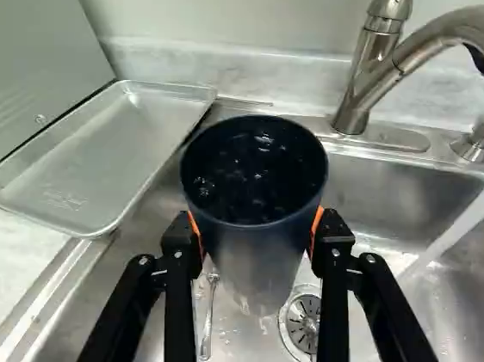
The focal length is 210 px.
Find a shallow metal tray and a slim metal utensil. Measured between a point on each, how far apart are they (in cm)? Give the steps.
Shallow metal tray: at (91, 165), depth ~ 28.8 cm
Slim metal utensil: at (209, 315), depth ~ 34.4 cm
Difference in the image plane ~ 29.7 cm
Depth difference = 34.4 - 28.8 = 5.6 cm
Distance = sqrt(difference in the image plane**2 + depth difference**2) = sqrt(29.7**2 + 5.6**2) = 30.2 cm
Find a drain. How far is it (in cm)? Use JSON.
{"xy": [304, 323], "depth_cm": 34.9}
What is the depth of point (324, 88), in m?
0.388
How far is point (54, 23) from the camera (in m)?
0.310
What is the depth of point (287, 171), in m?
0.138
